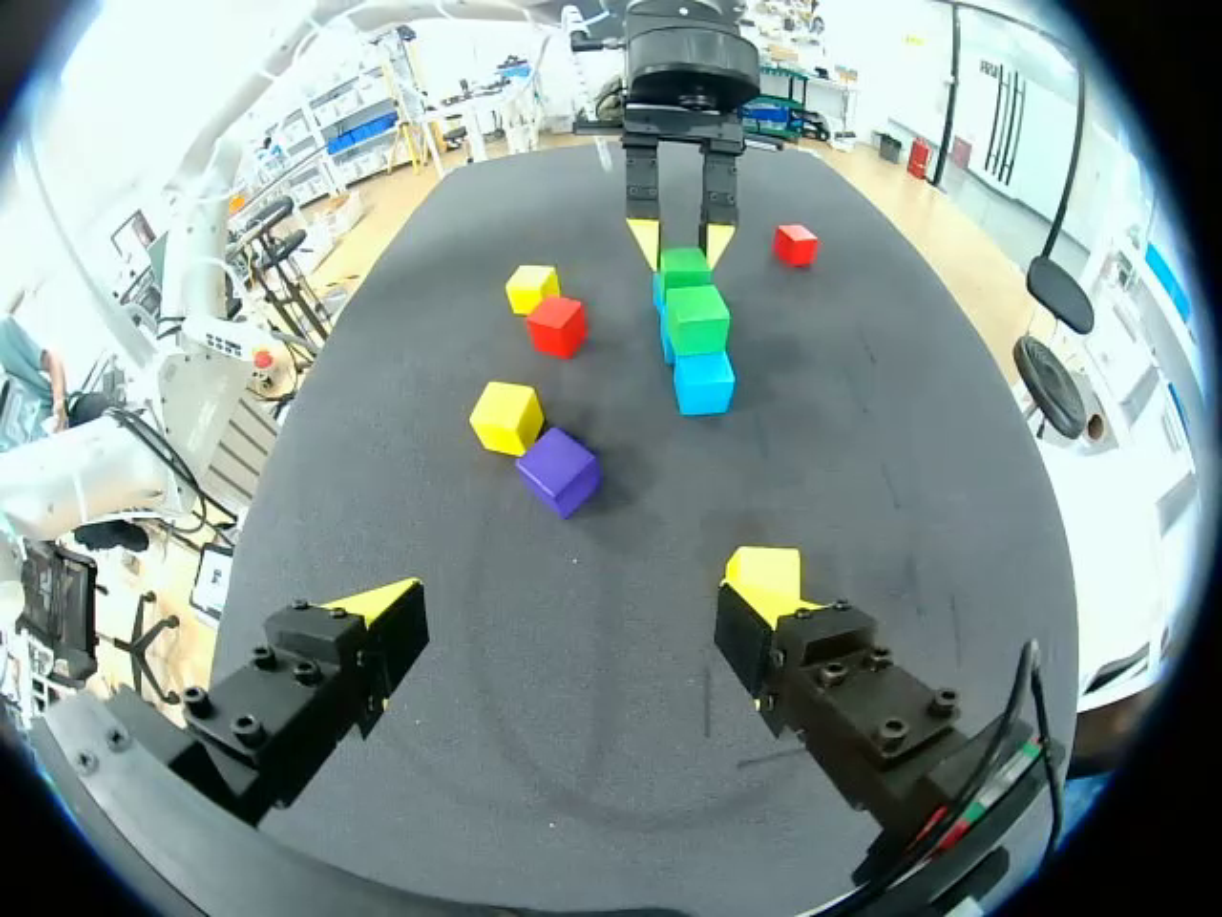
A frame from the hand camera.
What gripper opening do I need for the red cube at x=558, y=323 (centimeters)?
4.0
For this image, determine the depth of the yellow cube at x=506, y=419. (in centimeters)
21.7
